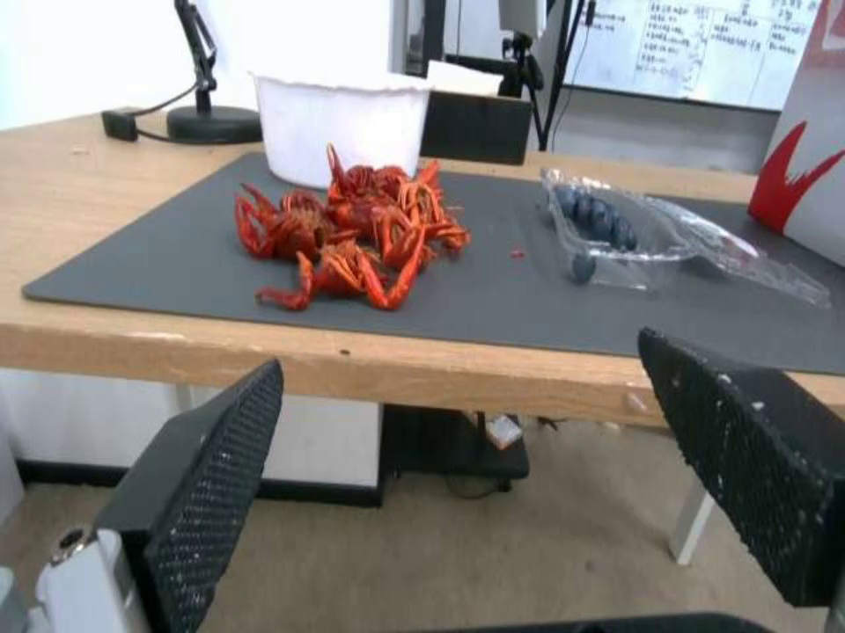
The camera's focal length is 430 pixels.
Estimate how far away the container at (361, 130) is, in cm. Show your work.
Physical span ~ 18.5 cm
Edges: (262, 130), (422, 130)
Span in the image = 422 - 262 = 160 px
Distance from the camera = focal length * physical span / span in the image = 430 * 18.5 / 160 = 49.7 cm
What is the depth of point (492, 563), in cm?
108.2
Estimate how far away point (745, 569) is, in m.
1.123
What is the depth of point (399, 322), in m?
0.276
